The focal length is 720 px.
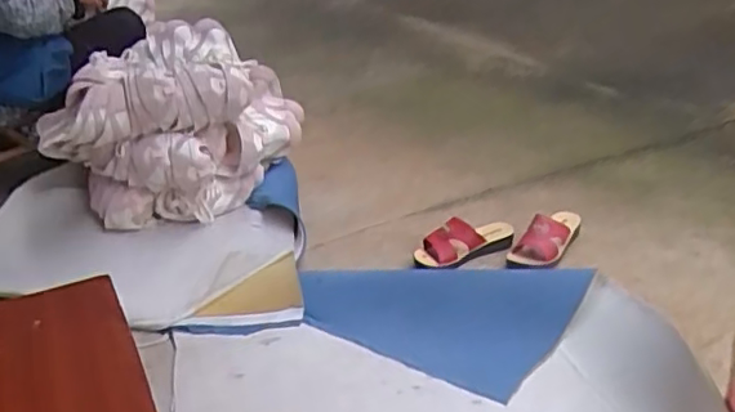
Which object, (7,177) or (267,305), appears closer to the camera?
(267,305)

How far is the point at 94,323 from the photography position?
0.969m

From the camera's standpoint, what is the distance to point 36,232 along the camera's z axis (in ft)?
5.579

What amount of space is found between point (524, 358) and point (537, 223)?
11.96 inches

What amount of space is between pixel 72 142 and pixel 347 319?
0.713 m

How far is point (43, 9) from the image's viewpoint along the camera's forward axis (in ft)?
5.429

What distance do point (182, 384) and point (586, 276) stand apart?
0.708 metres

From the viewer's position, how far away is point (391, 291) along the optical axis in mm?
1313

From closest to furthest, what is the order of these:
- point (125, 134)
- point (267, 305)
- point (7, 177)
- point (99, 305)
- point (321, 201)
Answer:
point (99, 305)
point (267, 305)
point (125, 134)
point (321, 201)
point (7, 177)

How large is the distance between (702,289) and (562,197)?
1.340ft

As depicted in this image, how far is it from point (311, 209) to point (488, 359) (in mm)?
593

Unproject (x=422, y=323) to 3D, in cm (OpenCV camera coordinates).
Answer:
(9.7, 20.9, 127.1)

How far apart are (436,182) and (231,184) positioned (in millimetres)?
485

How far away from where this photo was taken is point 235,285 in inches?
55.04

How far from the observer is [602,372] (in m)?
1.081

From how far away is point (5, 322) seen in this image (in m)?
0.968

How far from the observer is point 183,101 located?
1517mm

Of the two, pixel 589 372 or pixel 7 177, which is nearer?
pixel 589 372

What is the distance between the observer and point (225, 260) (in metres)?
1.469

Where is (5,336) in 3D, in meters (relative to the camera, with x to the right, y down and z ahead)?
(-0.473, 0.171, 0.940)

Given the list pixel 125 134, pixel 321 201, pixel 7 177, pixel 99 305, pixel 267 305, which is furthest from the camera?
pixel 7 177

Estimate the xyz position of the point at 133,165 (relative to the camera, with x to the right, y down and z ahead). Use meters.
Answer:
(-0.508, -0.088, 1.557)
